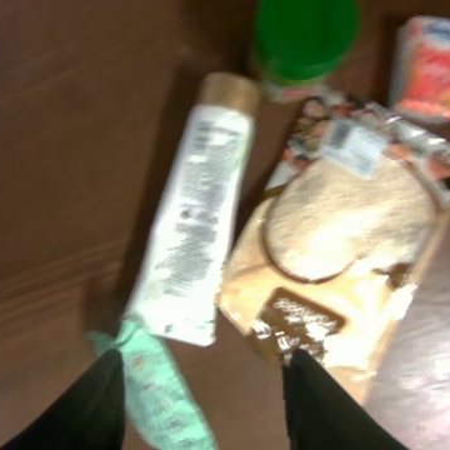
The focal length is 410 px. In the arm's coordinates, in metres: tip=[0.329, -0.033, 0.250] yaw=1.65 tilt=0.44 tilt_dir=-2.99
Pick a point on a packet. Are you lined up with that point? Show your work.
Packet: at (370, 180)
Spot straight below the gripper: (209, 271)
Error right in the image ≈ 0.131 m
Error up in the image ≈ 0.074 m
Image right, in the arm's axes = (cos(yaw), sin(yaw)) = (cos(1.65), sin(1.65)) = (-0.079, 0.997)
Image up, in the arm's axes = (-sin(yaw), cos(yaw)) = (-0.997, -0.079)
Move = error right * image right + error up * image up = 0.131 * (-0.079, 0.997) + 0.074 * (-0.997, -0.079) = (-0.084, 0.125) m
Target = tip + move = (0.329, -0.033) + (-0.084, 0.125) = (0.245, 0.092) m
Length of the move = sqrt((-0.084)^2 + 0.125^2) = 0.151 m
Lined up (within 0.02 m)? 0.151 >= 0.02, so no
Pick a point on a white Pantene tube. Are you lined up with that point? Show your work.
White Pantene tube: at (175, 289)
Spot straight below the gripper: (209, 271)
Error right in the image ≈ -0.026 m
Error up in the image ≈ -0.015 m
Image right, in the arm's axes = (cos(yaw), sin(yaw)) = (cos(1.65), sin(1.65)) = (-0.079, 0.997)
Image up, in the arm's axes = (-sin(yaw), cos(yaw)) = (-0.997, -0.079)
Move = error right * image right + error up * image up = -0.026 * (-0.079, 0.997) + (-0.015) * (-0.997, -0.079) = (0.017, -0.025) m
Target = tip + move = (0.329, -0.033) + (0.017, -0.025) = (0.346, -0.058) m
Length of the move = sqrt(0.017^2 + (-0.025)^2) = 0.030 m
Lined up (within 0.02 m)? 0.030 >= 0.02, so no
